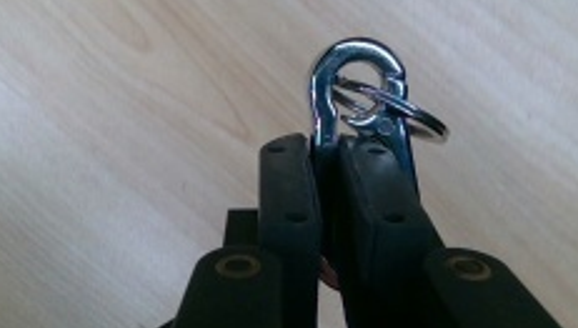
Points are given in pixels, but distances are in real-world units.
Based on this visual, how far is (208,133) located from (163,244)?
4.4 centimetres

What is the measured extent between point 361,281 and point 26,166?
0.504 ft

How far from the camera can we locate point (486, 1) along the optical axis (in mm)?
197

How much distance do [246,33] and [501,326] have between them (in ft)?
0.498

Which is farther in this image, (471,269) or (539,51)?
(539,51)

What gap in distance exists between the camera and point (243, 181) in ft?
0.650

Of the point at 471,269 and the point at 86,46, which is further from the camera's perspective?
the point at 86,46

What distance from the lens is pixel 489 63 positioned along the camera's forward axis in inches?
7.85

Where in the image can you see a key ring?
(361, 96)

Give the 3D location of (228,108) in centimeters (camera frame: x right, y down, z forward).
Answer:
(-2.2, -2.0, 19.6)

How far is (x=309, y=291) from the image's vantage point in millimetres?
83

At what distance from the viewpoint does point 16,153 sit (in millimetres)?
193

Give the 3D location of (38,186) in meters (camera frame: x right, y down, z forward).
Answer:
(-0.090, 0.008, 0.194)

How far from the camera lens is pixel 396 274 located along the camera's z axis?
80 millimetres

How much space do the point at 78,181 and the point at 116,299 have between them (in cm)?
4.5

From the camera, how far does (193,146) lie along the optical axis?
196 millimetres

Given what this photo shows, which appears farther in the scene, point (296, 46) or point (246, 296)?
point (296, 46)

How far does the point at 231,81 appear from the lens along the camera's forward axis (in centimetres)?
19.5
